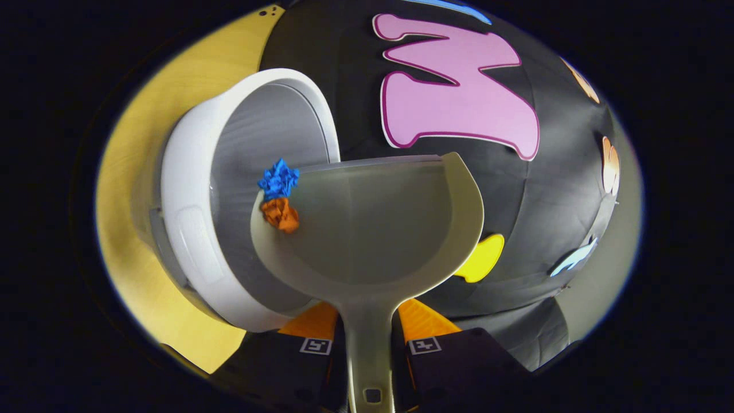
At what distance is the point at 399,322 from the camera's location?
0.093 m

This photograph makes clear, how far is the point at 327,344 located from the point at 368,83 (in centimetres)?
38.1

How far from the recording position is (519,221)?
0.317m

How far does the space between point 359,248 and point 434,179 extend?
0.110m

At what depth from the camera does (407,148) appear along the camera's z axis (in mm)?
301

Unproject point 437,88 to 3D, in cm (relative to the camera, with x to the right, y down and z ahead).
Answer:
(11.9, -23.9, 23.0)

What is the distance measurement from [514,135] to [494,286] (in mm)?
474

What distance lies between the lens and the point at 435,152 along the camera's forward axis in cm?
29.3

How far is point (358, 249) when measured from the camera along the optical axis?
0.559ft

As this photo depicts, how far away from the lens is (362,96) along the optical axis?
26.7 centimetres

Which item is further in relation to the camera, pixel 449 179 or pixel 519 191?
pixel 519 191

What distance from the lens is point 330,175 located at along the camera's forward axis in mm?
196

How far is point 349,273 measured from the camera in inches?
6.27

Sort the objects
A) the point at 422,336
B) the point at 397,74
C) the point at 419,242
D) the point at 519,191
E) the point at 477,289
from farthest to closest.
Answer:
1. the point at 477,289
2. the point at 519,191
3. the point at 397,74
4. the point at 419,242
5. the point at 422,336

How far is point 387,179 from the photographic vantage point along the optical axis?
18.8cm

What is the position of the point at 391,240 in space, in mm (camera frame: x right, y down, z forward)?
(23, 31, 170)

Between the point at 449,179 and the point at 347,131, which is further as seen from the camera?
the point at 347,131

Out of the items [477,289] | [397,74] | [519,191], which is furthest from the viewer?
[477,289]

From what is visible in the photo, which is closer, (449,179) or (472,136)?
(449,179)

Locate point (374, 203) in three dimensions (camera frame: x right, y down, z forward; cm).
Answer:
(0.7, -0.8, 18.4)

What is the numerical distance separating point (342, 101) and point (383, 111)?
81mm

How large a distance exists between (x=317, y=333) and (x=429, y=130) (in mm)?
335

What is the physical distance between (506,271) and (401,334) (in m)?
0.498
